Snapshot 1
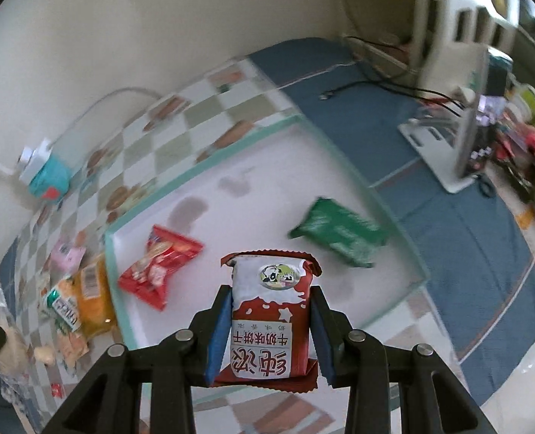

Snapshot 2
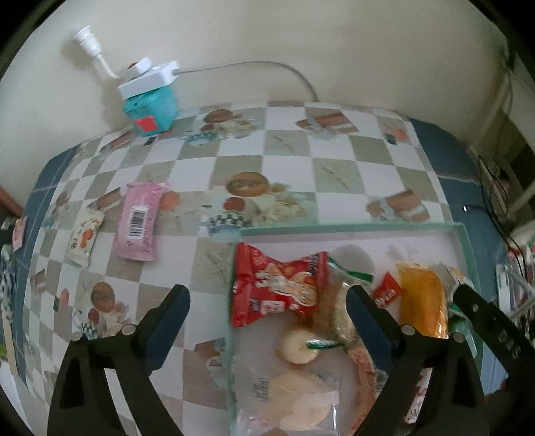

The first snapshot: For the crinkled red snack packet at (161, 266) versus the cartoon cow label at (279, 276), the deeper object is the crinkled red snack packet.
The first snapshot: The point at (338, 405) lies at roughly 152 mm from the camera.
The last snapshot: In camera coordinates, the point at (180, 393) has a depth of 146 mm.
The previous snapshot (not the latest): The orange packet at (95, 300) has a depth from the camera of 208 mm.
